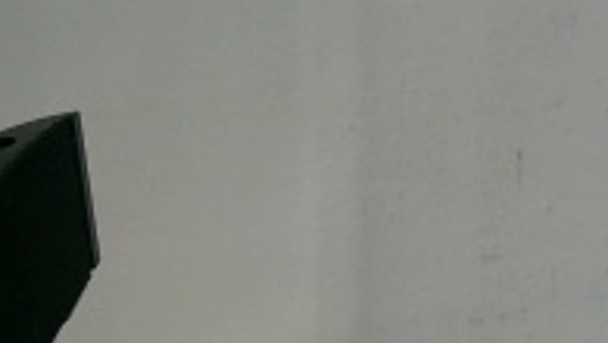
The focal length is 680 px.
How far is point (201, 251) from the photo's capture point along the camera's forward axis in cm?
28.7

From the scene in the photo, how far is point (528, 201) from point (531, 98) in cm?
4.3

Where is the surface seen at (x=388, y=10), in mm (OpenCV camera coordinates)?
(34, -66, 271)

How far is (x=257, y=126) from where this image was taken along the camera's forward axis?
278 millimetres

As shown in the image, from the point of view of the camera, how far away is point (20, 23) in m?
0.27

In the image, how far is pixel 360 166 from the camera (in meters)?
0.28

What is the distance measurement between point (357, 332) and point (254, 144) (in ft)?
0.29

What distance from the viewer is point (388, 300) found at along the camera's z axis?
29.1 cm

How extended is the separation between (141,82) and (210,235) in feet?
0.22

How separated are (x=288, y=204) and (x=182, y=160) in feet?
0.15

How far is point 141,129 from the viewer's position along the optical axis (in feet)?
0.91

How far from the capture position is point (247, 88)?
276 millimetres

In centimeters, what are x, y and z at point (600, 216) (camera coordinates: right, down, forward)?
(12.6, 1.9, 28.5)

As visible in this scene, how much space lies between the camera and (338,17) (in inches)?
10.67

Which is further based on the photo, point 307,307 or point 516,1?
point 307,307

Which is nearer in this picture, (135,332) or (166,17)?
(166,17)

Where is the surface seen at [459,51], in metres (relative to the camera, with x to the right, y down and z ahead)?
(0.064, -0.049, 0.273)

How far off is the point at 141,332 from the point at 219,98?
0.10m

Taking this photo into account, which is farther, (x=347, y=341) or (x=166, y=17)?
(x=347, y=341)

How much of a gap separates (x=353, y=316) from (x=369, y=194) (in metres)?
0.05

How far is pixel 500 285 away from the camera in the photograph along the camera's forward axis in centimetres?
29.0
